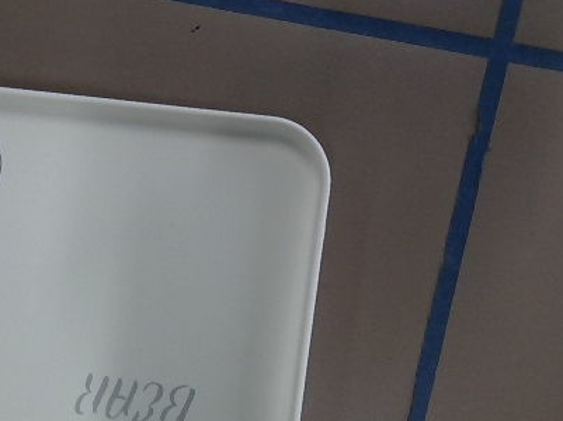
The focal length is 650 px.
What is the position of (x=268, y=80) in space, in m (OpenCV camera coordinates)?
(-0.007, -0.069, 0.352)

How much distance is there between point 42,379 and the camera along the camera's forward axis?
13.92 inches

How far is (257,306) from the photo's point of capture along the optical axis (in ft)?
1.139

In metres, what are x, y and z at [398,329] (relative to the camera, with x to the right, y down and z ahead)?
(0.062, 0.063, 0.343)

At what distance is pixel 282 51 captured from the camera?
1.155 feet

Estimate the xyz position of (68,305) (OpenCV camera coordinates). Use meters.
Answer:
(-0.119, 0.053, 0.354)

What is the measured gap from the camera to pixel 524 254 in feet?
1.119

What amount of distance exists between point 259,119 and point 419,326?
0.138 metres

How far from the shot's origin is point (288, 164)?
0.348 m

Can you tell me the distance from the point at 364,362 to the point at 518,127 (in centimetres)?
14.7

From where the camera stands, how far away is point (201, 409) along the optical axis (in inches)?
13.69

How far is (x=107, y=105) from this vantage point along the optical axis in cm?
35.4

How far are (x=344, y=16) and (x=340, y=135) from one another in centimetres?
6.3

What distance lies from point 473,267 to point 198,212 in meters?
0.148

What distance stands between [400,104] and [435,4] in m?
0.054

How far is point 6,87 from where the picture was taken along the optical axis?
361mm

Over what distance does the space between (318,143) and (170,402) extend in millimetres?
161

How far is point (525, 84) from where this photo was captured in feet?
1.127
